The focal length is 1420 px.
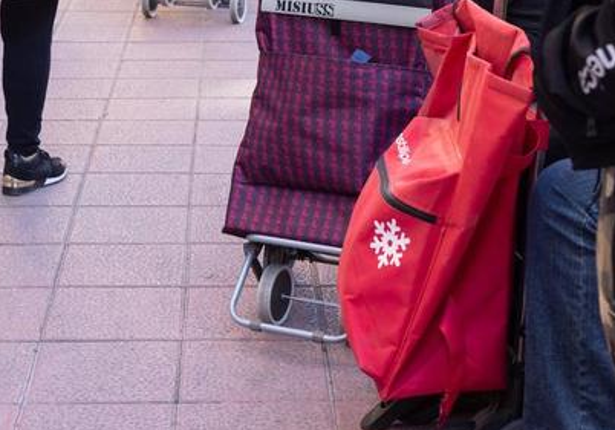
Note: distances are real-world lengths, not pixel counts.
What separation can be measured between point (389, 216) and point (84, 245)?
189cm

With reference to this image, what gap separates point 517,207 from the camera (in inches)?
124

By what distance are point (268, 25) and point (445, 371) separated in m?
1.16

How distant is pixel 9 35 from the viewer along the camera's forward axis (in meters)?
5.02

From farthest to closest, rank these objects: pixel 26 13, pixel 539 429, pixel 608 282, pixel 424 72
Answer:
pixel 26 13, pixel 424 72, pixel 539 429, pixel 608 282

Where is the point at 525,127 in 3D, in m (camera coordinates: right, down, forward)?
(0.44, -0.18, 2.92)

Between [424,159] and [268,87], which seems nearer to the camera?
[424,159]

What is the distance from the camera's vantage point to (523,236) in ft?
10.5

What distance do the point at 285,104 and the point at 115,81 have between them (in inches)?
118

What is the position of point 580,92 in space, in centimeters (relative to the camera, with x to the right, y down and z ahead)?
(43, -20, 228)

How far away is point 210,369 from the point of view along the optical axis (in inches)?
153

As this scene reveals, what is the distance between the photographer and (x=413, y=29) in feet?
11.9

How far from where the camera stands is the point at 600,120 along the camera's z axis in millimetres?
2292

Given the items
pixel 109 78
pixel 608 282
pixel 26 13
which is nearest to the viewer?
pixel 608 282

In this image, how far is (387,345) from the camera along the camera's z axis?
3129 mm

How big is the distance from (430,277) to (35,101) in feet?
8.21

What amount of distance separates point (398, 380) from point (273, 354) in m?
0.90

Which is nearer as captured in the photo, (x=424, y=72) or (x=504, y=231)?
(x=504, y=231)

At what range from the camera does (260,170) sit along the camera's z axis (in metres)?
3.94

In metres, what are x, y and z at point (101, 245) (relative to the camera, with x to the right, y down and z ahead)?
(-0.69, 0.10, 4.75)

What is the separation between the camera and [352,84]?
3.72 metres

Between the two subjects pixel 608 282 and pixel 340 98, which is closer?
pixel 608 282

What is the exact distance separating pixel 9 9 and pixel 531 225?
2.60 m
